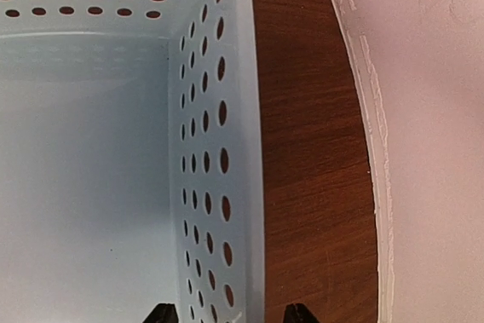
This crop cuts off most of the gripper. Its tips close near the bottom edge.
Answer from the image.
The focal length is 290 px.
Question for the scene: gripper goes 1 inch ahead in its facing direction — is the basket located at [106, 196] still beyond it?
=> Yes
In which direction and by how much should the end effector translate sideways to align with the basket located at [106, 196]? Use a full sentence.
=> The TCP must translate sideways to align with the basket located at [106, 196], by 2.5 inches left.
